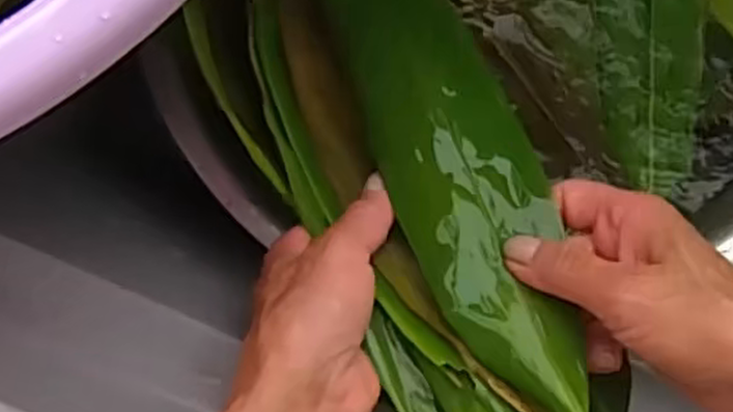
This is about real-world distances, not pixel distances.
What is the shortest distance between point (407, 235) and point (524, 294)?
2.18 inches

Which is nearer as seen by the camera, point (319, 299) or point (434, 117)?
point (319, 299)

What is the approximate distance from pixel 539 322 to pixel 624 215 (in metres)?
0.05

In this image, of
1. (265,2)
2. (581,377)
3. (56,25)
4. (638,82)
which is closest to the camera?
(56,25)

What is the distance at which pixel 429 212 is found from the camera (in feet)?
1.12

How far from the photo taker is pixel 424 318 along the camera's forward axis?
320 mm

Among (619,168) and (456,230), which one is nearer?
(456,230)

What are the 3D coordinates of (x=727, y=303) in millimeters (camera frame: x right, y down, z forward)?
(121, 33, 261)

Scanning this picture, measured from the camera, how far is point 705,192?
47.0 centimetres

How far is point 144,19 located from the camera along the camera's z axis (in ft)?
0.71

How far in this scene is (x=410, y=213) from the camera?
0.34 meters

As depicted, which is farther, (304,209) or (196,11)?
(196,11)

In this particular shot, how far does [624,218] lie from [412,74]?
0.12m

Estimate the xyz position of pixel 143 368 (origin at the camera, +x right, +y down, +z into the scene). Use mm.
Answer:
(-92, 68, 357)

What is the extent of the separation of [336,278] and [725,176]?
0.940 feet

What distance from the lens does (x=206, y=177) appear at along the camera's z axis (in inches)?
17.92

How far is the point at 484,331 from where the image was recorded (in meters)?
0.31

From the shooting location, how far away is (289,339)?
0.29 meters

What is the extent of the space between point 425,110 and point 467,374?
4.66 inches

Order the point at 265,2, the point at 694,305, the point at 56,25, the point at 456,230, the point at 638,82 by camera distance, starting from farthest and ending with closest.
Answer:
the point at 638,82, the point at 265,2, the point at 456,230, the point at 694,305, the point at 56,25

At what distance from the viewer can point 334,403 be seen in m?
0.30

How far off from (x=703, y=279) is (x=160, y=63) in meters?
0.31

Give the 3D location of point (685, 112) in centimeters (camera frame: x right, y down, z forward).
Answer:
(19.5, -5.7, 47.5)
